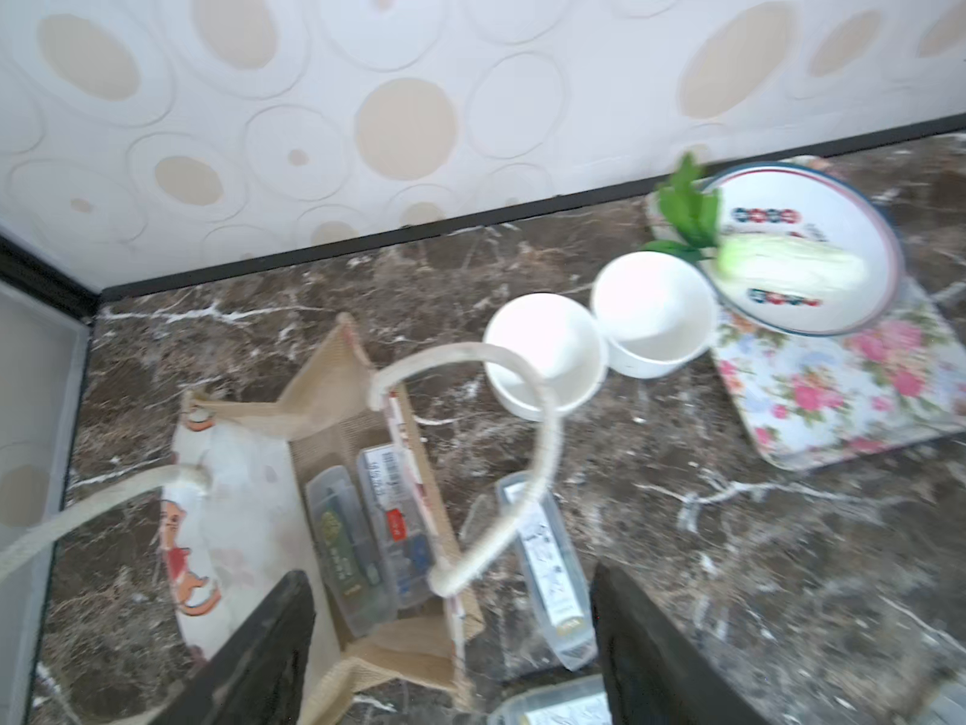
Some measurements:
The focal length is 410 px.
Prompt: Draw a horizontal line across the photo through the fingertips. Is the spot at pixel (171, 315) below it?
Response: no

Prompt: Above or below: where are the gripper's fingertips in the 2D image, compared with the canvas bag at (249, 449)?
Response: below

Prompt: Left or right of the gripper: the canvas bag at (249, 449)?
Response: left

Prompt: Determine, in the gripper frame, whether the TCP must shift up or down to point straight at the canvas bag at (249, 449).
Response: down

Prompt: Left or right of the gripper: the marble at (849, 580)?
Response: right

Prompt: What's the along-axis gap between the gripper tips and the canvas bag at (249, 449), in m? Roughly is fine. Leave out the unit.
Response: 0.20

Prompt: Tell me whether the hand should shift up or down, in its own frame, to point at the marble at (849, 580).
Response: down

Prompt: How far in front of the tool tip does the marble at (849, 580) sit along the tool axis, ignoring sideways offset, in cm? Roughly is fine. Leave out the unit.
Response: 16

